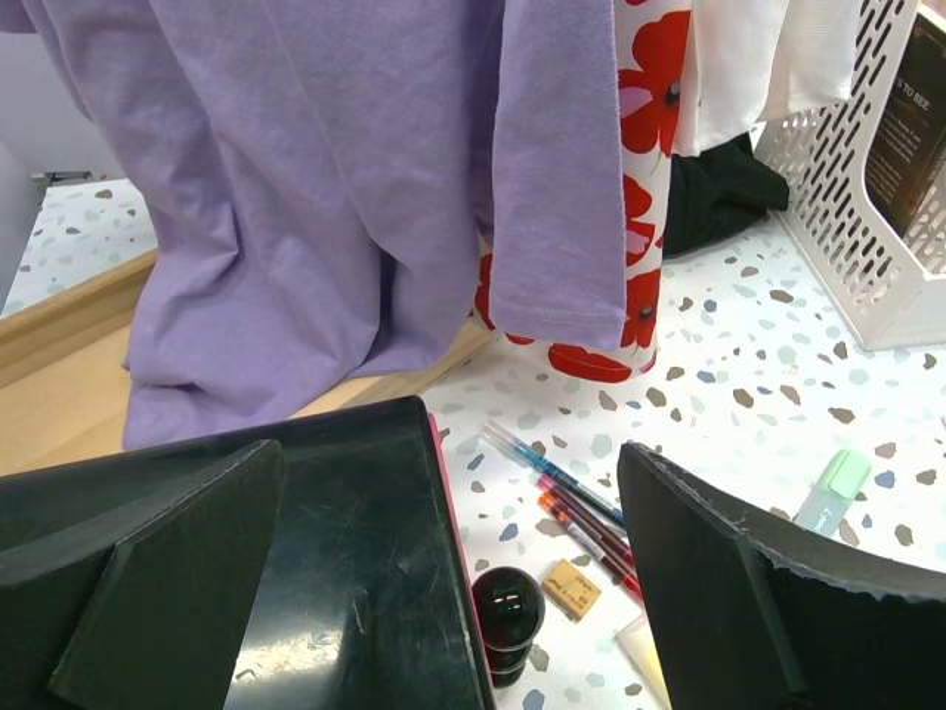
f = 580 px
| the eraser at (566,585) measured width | 3 centimeters. |
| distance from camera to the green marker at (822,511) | 40 centimeters. |
